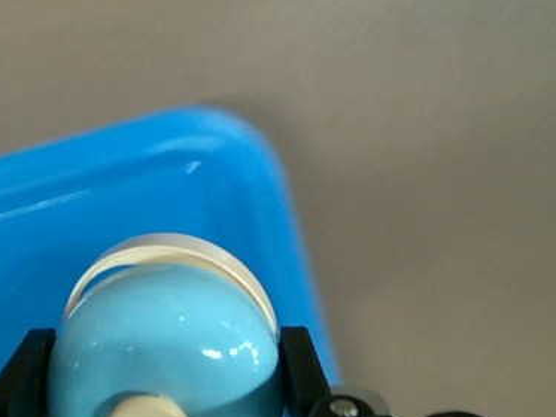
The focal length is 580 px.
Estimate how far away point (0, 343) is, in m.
0.25
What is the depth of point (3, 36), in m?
0.24
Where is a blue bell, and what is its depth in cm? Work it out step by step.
Pixel: (166, 332)
Edges: (51, 365), (279, 365)
Size in pixels = 279 − 51 = 228 px
Actual size ≈ 5.3 cm
Depth = focal length × actual size ÷ size in pixels = 580 × 5.3 ÷ 228 = 13.5 cm
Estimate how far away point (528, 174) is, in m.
0.25
